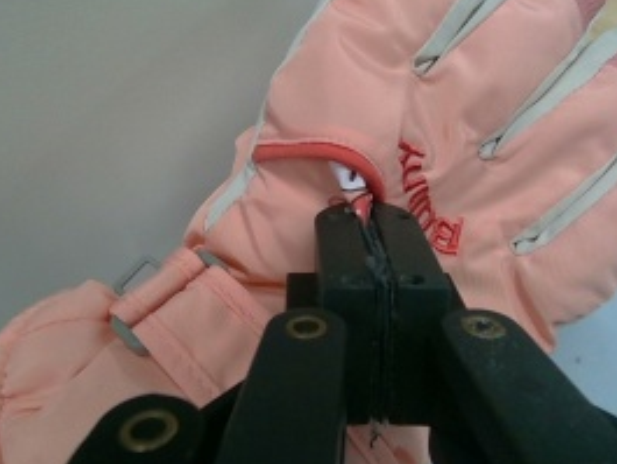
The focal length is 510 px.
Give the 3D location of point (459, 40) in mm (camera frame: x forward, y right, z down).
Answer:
(122, 37, -47)

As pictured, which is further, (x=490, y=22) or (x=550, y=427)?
(x=490, y=22)

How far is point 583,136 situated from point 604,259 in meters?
0.032

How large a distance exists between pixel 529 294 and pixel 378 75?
68 mm

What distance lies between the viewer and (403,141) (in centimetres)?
12.3

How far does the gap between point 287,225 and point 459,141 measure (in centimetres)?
4.9

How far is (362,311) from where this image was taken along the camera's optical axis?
0.080 meters

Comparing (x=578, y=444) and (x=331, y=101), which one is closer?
(x=578, y=444)

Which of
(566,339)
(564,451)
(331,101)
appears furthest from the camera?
(566,339)

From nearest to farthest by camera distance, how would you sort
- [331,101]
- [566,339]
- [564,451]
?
1. [564,451]
2. [331,101]
3. [566,339]

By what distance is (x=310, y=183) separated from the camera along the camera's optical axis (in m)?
0.120

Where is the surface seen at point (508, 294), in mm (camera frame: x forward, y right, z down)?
(130, 52, 16)

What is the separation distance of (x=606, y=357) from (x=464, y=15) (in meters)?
0.146

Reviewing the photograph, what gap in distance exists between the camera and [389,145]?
0.118 metres

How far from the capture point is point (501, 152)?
0.131m

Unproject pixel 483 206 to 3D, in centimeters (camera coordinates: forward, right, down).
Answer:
(13.5, 4.7, -0.7)

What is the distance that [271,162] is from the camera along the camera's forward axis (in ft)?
0.393

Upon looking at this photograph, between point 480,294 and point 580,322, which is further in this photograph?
point 580,322

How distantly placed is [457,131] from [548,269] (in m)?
0.043

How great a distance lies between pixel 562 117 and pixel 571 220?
2.7 cm

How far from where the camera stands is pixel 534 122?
130 mm

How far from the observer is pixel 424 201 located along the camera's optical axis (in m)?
0.128

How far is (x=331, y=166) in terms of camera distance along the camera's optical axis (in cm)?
11.6
